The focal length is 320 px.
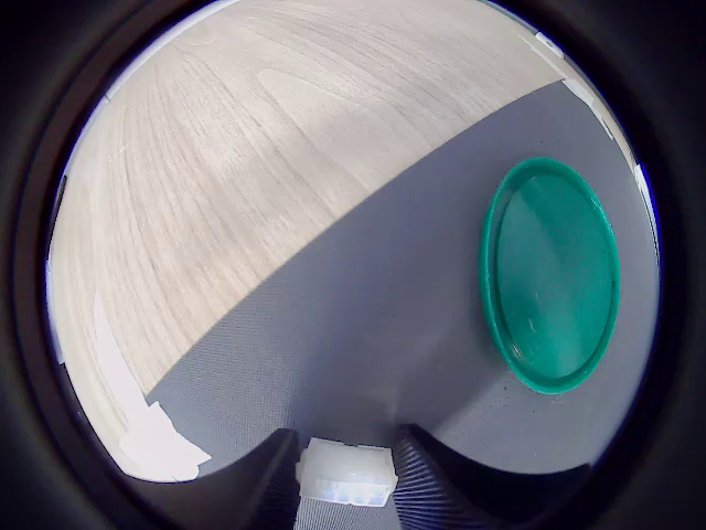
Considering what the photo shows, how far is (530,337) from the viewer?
0.082m

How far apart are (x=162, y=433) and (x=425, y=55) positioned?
20.0 centimetres

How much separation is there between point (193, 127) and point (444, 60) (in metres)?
0.113

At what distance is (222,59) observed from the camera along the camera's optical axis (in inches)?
3.88

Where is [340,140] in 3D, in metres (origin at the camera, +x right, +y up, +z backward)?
(-0.005, 0.042, -0.091)

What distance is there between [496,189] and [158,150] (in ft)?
0.442

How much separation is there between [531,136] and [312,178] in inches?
3.58

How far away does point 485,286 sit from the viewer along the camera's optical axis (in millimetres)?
81

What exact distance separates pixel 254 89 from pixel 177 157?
1.61 inches

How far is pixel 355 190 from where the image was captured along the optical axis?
3.51 inches

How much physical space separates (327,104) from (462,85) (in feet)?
0.190

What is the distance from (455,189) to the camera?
0.090 meters

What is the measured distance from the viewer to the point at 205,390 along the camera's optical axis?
0.082 m

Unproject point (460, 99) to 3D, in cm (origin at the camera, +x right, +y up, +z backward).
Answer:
(4.1, 6.8, -9.4)

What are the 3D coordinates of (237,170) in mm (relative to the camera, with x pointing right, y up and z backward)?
(-39, 34, -90)

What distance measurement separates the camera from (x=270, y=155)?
91mm

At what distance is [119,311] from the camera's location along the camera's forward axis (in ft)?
0.275

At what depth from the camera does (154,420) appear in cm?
7.9
